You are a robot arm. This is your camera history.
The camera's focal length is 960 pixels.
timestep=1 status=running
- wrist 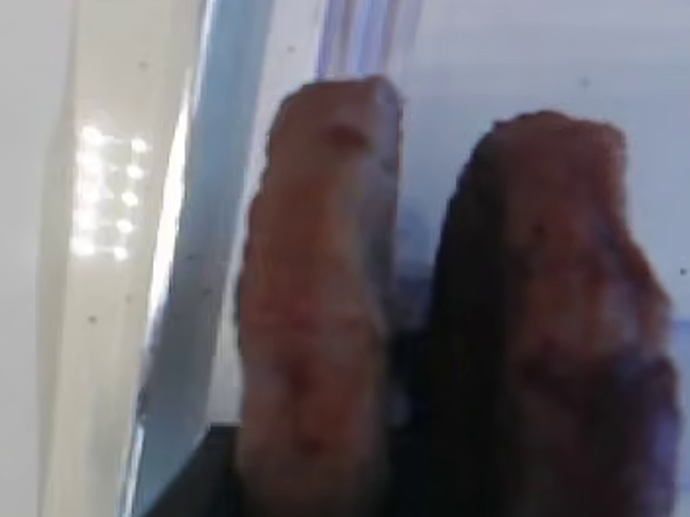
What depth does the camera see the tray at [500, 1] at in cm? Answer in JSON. {"answer_cm": 18}
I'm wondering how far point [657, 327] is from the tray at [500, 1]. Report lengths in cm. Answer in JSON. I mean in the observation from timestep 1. {"answer_cm": 10}
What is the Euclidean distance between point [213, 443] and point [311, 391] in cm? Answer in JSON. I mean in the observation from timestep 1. {"answer_cm": 2}
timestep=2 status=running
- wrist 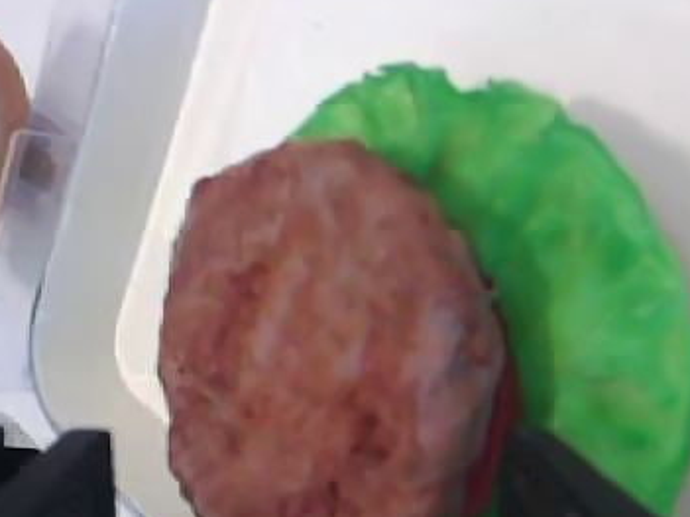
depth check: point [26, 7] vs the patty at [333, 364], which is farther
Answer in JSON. {"answer": "point [26, 7]"}
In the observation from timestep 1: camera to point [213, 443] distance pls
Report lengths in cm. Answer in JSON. {"answer_cm": 11}
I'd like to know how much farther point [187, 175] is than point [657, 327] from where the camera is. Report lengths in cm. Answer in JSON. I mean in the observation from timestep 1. {"answer_cm": 9}
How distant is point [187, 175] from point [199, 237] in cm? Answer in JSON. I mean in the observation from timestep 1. {"answer_cm": 1}
